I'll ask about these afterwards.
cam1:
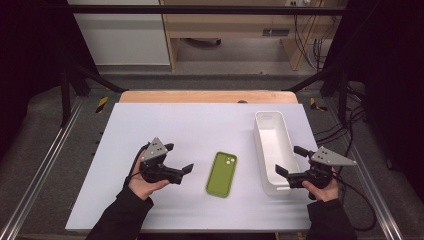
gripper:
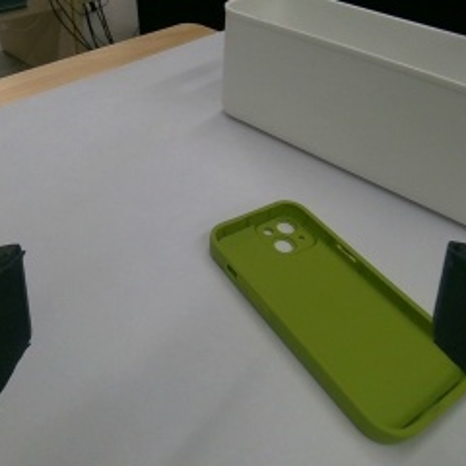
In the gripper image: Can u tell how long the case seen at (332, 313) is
0.153 m
